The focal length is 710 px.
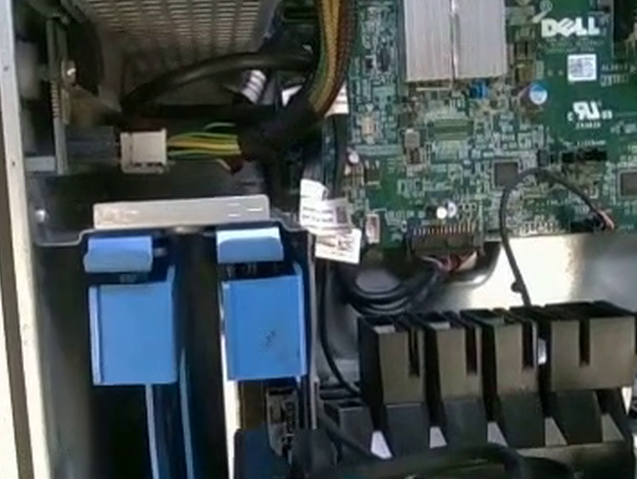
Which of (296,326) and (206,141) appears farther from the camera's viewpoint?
(206,141)

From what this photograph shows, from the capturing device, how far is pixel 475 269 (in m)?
0.347

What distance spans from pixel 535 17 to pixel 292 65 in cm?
14.2

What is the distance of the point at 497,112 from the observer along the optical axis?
33.0 centimetres

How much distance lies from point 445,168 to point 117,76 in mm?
158

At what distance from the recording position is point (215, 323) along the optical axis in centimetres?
21.3

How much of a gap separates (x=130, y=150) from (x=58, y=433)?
95 mm

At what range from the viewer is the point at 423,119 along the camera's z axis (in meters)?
0.326

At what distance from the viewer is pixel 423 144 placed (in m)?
0.327

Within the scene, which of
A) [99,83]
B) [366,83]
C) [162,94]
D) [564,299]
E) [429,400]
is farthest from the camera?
[564,299]

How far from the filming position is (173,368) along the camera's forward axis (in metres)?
0.181

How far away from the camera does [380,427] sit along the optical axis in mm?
258

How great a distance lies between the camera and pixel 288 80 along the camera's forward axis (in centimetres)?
31.0

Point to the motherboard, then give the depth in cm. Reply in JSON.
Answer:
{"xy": [551, 27], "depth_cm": 33.0}

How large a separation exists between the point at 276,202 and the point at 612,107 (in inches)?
6.71

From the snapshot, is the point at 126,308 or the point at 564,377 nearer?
the point at 126,308

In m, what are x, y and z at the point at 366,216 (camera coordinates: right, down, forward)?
(0.021, -0.010, 0.326)

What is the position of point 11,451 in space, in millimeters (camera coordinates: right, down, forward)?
(-153, 106, 337)
